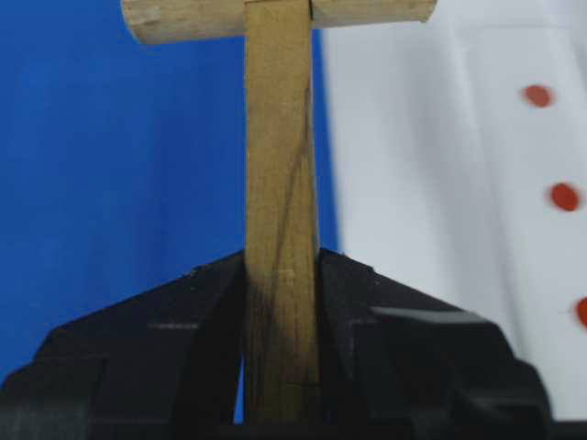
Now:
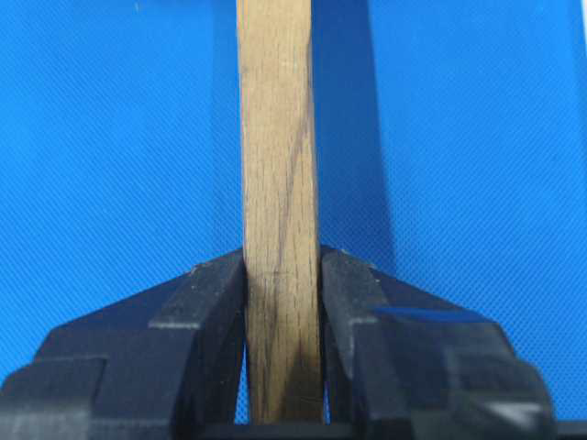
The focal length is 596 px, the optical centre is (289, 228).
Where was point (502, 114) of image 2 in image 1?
hidden
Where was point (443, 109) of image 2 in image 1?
hidden
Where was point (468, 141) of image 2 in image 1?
hidden
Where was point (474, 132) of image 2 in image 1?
hidden
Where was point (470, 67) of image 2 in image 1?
hidden
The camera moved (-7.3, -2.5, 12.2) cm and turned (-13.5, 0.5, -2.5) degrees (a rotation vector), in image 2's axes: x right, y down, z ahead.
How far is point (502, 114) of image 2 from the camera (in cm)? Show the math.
In image 1: hidden, so can't triangulate
Estimated depth ~ 19.2 cm
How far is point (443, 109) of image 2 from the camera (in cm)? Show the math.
In image 1: hidden, so can't triangulate
Estimated depth ~ 19.2 cm
